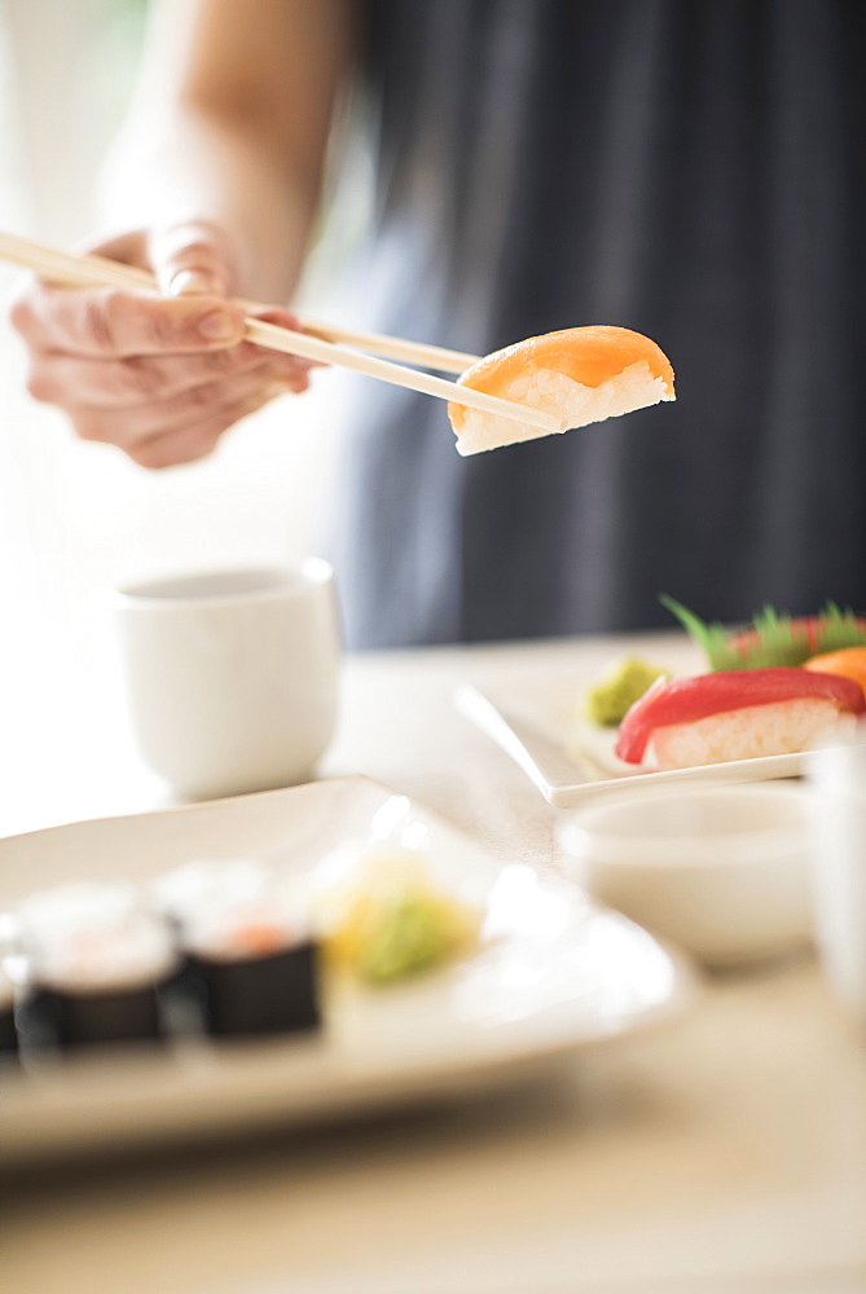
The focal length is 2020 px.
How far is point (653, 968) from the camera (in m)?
0.453
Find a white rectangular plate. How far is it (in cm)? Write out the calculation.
Pixel: (584, 744)
Edge pixels: (457, 705), (796, 775)
Span in the image = sqrt((796 - 457)**2 + (775 - 705)**2) = 346 px
True span ~ 11.9 cm
Distance = focal length * true span / span in the image = 2020 * 11.9 / 346 = 69.5 cm
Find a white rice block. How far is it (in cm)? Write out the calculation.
Pixel: (561, 404)
Edge pixels: (457, 435), (662, 378)
Span in the image = sqrt((662 - 457)**2 + (435 - 378)**2) = 213 px
True span ~ 6.2 cm
Distance = focal length * true span / span in the image = 2020 * 6.2 / 213 = 58.8 cm
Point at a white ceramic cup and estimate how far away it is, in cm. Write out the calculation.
Pixel: (232, 674)
Edge pixels: (198, 799), (263, 568)
Span in the image = sqrt((263 - 198)**2 + (799 - 568)**2) = 240 px
True span ~ 8.0 cm
Distance = focal length * true span / span in the image = 2020 * 8.0 / 240 = 67.3 cm
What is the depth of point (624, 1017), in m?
0.437
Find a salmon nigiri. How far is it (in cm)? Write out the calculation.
Pixel: (562, 383)
Edge pixels: (448, 412), (666, 357)
Span in the image = sqrt((666 - 448)**2 + (412 - 357)**2) = 225 px
True span ~ 6.5 cm
Distance = focal length * true span / span in the image = 2020 * 6.5 / 225 = 58.4 cm
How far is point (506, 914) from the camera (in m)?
0.496
